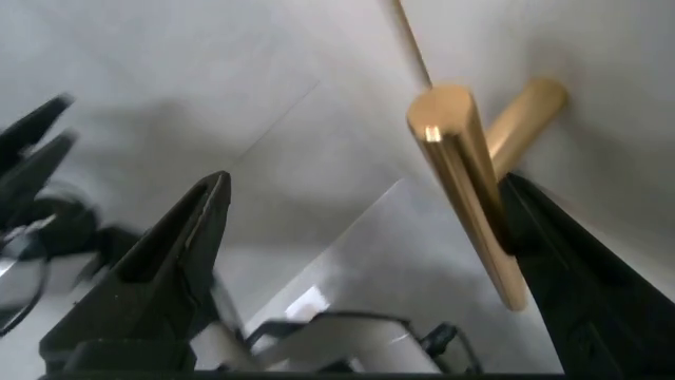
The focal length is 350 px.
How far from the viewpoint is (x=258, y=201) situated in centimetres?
70.8

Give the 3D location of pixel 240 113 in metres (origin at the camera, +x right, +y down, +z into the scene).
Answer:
(-0.157, -0.127, 0.570)

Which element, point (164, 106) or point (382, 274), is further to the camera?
point (382, 274)

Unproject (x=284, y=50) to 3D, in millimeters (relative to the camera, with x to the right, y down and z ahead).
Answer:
(-80, -217, 531)

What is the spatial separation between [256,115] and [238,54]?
0.111m

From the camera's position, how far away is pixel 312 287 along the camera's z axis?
0.889 meters

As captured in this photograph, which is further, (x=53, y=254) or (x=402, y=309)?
(x=402, y=309)

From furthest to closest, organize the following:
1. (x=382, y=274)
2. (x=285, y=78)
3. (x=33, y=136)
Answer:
(x=382, y=274), (x=285, y=78), (x=33, y=136)

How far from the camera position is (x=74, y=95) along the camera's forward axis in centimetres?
45.0

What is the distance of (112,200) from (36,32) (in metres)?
0.260

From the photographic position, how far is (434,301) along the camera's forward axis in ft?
2.355

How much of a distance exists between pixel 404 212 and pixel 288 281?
355mm

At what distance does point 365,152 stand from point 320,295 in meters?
0.377

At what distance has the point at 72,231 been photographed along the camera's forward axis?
434mm

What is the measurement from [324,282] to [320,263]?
0.175 feet

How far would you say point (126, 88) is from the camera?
471 millimetres

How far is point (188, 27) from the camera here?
0.448 metres

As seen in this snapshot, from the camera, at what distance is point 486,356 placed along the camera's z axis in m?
0.627

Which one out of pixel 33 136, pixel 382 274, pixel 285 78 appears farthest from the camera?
pixel 382 274

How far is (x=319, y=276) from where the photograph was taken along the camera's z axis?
2.925 ft

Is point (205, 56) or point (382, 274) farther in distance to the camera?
point (382, 274)

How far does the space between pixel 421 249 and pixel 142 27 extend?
65.5cm

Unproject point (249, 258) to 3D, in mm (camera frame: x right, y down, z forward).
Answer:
(-199, 156, 796)
